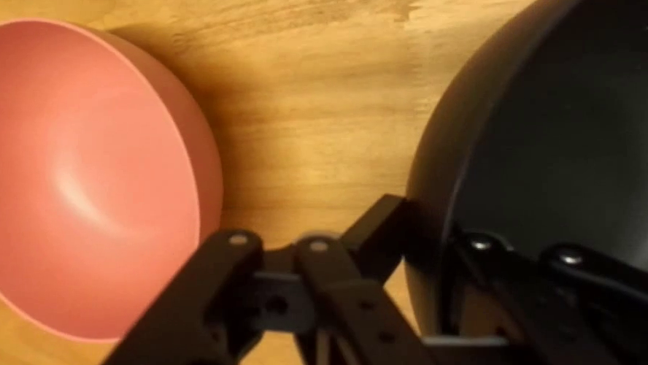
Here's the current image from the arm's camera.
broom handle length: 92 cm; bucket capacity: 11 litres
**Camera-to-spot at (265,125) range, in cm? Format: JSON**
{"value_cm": 29.3}

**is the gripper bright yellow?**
no, it's black.

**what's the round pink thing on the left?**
it's a pink bowl.

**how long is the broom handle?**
the broom handle is 92 cm long.

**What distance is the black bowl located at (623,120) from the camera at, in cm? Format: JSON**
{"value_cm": 18.9}

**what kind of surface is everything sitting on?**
it's a light wooden surface with visible grain.

